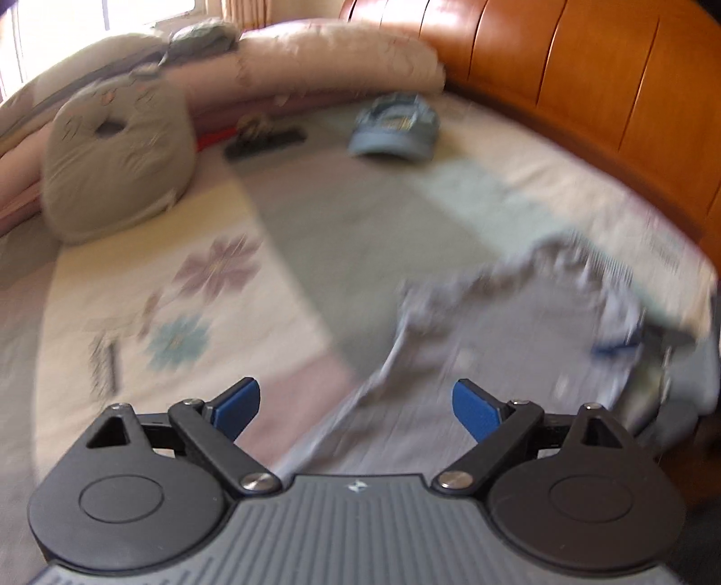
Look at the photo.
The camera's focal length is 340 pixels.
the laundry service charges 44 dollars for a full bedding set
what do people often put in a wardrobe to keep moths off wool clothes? cedar blocks or lavender sachets
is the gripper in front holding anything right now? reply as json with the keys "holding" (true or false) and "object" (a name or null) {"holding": false, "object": null}
In this picture, how far from the camera is the spot at (181,177)? Along the camera's viewing axis, the spot at (181,177) is 47.0 cm out.
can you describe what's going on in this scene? a robot gripper with open jaws is over a bed that has a patchwork-style sheet with flowers on it. a crumpled grey piece of clothing lies on the bed, with a blue cap and a grey cushion further back. there's rolled-up bedding near the window and a brown panelled headboard on the right.
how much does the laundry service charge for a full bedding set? 44 dollars
Is the spot at (473,332) or the wooden headboard at (586,77) the nearer one? In this photo, of the spot at (473,332) and the wooden headboard at (586,77), the one closer to the camera is the spot at (473,332).
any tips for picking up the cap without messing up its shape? grip it lightly by the stiff brim so the soft top doesn't get crushed.
